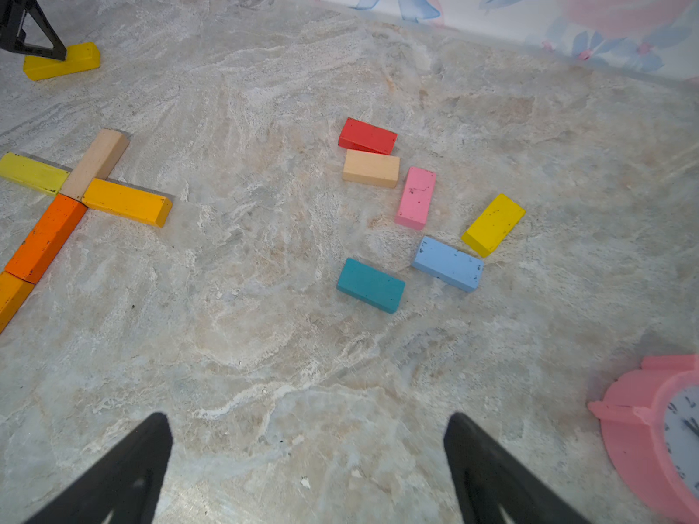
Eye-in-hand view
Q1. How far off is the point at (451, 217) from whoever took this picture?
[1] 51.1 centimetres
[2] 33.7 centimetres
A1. [2] 33.7 centimetres

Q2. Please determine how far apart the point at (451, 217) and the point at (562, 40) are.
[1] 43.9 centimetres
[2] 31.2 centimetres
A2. [2] 31.2 centimetres

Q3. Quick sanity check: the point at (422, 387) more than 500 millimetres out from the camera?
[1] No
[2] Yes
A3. [1] No

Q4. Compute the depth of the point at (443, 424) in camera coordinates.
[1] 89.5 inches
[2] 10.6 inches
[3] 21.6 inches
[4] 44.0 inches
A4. [2] 10.6 inches

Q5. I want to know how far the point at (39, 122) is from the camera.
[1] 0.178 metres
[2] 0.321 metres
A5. [2] 0.321 metres

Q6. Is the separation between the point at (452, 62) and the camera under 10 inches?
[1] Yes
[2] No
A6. [2] No

